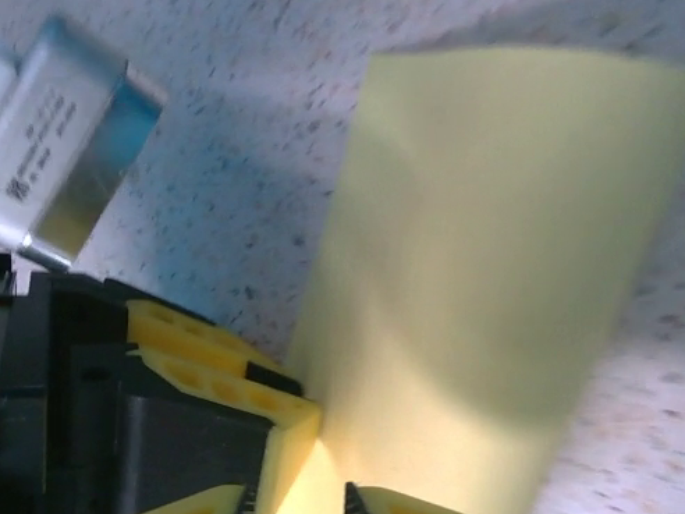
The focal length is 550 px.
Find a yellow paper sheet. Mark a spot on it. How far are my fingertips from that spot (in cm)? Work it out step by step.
Where the fingertips would meet: at (299, 511), depth: about 9.3 cm
Yellow paper sheet: at (507, 181), depth: about 13.7 cm
Forward = object depth - fingertip depth = 13.7 - 9.3 = 4.4 cm
Right of the fingertips: about 5.3 cm
Down from the fingertips: about -6.7 cm
Total distance = sqrt(forward^2 + right^2 + down^2) = sqrt(4.4^2 + 5.3^2 + (-6.7)^2) = 9.6 cm
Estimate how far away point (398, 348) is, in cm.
15.8
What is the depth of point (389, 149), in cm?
15.4
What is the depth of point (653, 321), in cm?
12.3
